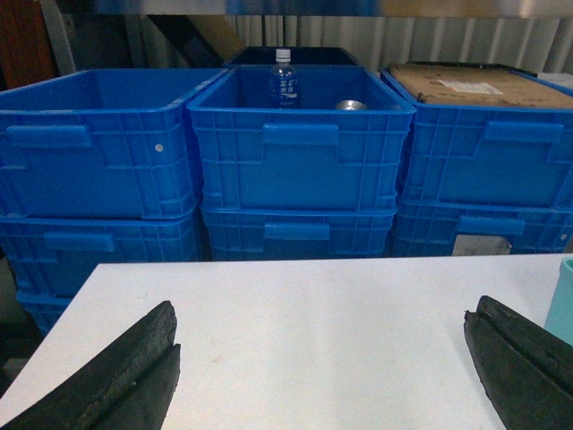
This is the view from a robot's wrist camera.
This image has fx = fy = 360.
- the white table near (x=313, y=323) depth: 43.4 centimeters
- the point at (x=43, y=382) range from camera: 36.5 centimeters
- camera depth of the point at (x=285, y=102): 78.2 centimeters
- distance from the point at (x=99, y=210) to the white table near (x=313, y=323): 34.8 centimeters
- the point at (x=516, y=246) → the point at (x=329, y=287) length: 36.6 centimeters
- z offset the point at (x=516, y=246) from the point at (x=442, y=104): 10.5 centimeters
